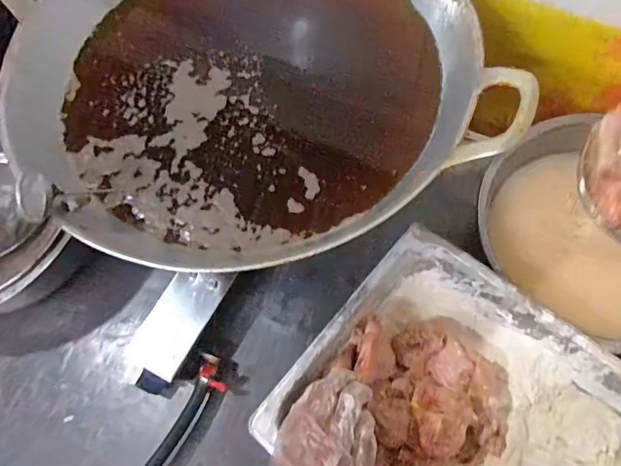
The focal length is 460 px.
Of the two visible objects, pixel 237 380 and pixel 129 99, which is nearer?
pixel 129 99

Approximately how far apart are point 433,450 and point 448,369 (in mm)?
99

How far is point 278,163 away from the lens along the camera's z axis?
539 millimetres

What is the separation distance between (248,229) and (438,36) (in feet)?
1.132

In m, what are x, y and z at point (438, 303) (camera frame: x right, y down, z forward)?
(0.195, 0.103, 0.673)

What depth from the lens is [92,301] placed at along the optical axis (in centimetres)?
80.7

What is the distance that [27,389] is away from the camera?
0.730 meters

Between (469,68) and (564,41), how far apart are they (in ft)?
0.919

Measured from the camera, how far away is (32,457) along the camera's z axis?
0.703 m

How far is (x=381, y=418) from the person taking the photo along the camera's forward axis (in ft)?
1.912

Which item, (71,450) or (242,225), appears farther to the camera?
(71,450)

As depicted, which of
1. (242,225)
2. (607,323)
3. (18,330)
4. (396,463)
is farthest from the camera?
(18,330)

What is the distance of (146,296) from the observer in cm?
76.2

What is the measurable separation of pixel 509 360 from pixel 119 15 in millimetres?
718

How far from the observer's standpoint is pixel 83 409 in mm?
711

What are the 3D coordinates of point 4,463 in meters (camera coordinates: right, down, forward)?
(-0.416, 0.316, 0.704)

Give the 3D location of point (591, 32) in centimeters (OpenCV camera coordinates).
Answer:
(42.2, -30.0, 63.1)

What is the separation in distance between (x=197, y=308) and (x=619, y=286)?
23.96 inches

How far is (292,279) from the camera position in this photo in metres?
0.730

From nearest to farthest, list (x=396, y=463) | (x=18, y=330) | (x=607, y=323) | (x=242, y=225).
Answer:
(x=242, y=225) < (x=396, y=463) < (x=607, y=323) < (x=18, y=330)

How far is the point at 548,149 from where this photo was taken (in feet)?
2.096

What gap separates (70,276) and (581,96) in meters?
0.878

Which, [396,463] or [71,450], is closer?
[396,463]
